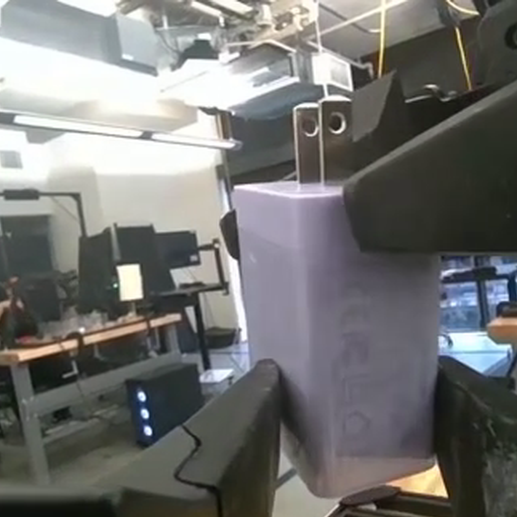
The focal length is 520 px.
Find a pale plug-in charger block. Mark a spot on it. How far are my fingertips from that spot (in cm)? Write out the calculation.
Where the fingertips would meet: at (360, 384), depth ≈ 11.0 cm
Pale plug-in charger block: at (341, 320), depth ≈ 8.8 cm
Forward = object depth − fingertip depth = 8.8 − 11.0 = -2.2 cm
Right of the fingertips ≈ -0.5 cm
Down from the fingertips ≈ -1.4 cm
Straight-line distance = √(forward² + right² + down²) = √((-2.2)² + (-0.5)² + (-1.4)²) = 2.7 cm
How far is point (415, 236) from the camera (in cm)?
7.7
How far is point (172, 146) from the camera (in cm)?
522.3
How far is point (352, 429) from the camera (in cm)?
9.3
